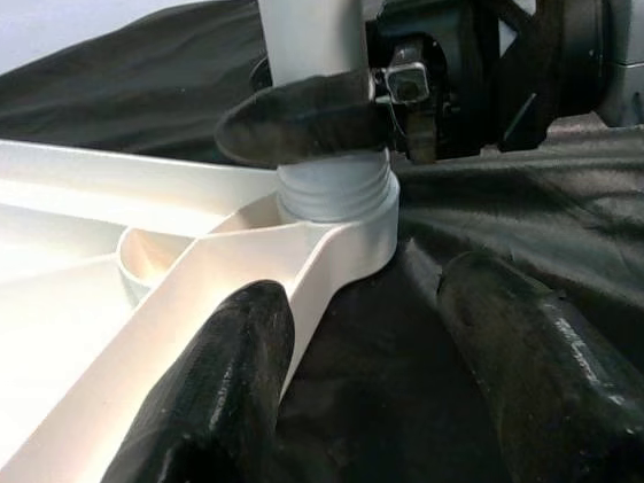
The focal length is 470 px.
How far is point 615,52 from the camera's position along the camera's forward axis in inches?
5.20

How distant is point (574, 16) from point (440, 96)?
0.042 meters

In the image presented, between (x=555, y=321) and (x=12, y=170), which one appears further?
(x=12, y=170)

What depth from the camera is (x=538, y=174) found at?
24.4cm

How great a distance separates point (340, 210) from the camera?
0.623ft

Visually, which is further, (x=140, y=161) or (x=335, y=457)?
(x=140, y=161)

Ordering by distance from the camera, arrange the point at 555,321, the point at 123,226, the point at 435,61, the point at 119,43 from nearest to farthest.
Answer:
the point at 555,321
the point at 435,61
the point at 123,226
the point at 119,43

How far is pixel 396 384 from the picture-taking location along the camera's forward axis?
16.9cm

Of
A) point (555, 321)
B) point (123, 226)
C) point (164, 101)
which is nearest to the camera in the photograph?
point (555, 321)

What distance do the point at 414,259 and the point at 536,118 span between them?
90mm

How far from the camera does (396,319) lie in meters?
0.192

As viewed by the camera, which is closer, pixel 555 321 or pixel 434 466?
pixel 555 321

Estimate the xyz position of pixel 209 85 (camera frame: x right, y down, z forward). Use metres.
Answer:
(-0.090, -0.125, 0.372)

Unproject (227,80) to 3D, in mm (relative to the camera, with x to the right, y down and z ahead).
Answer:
(-75, -129, 373)

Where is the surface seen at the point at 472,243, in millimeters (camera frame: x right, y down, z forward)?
(70, 1, 217)

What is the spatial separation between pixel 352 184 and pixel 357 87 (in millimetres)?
42

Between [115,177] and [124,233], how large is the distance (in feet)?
0.152

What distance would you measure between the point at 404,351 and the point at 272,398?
0.354ft

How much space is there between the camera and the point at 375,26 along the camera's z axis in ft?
0.508

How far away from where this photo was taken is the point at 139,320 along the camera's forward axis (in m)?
0.174

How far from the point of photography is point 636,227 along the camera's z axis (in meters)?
0.208

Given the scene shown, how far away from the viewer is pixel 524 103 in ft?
0.458

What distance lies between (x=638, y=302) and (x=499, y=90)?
0.348ft
